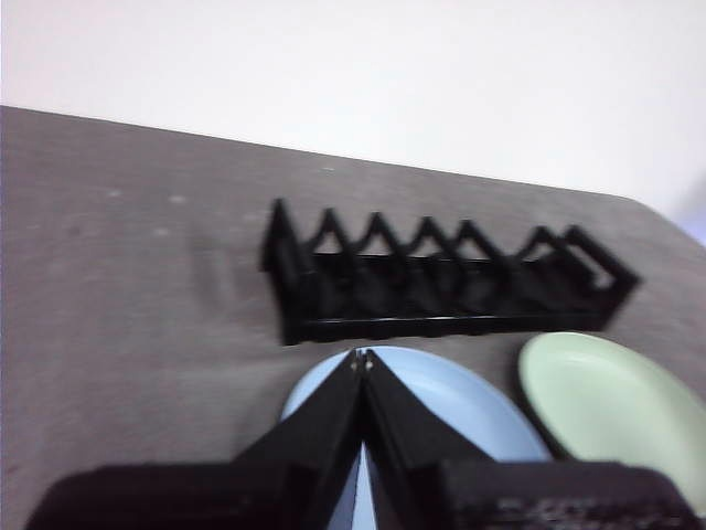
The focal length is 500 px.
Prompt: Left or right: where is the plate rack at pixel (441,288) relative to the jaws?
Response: right

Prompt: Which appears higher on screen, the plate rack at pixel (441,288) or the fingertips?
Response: the plate rack at pixel (441,288)

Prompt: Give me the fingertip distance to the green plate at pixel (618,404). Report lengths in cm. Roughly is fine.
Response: 45 cm

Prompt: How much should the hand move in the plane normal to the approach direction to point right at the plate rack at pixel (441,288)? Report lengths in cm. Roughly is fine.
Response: right: 8 cm, down: 13 cm

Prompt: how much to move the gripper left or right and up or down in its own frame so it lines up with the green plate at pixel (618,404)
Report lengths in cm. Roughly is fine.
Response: right: 25 cm, down: 23 cm

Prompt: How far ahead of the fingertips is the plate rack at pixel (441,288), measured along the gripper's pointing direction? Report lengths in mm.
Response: 369 mm

